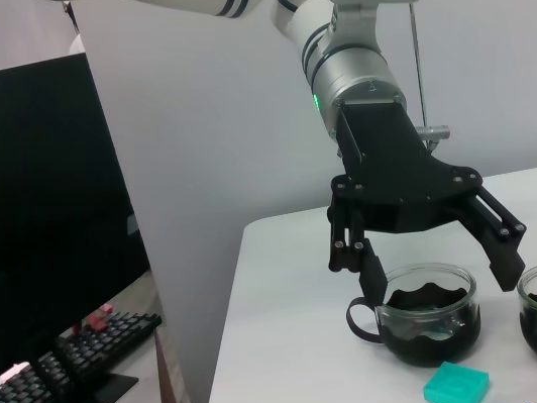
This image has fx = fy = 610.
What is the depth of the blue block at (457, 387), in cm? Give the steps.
Real size ≈ 3.3 cm
Edges: (431, 379), (483, 395)
Size in the image = sqrt((483 - 431)^2 + (395 - 379)^2) = 54 px
Distance from the camera = focal length * real size / size in the image = 610 * 3.3 / 54 = 37.3 cm
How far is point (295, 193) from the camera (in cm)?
81.9
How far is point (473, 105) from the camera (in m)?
0.804
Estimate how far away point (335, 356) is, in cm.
46.8
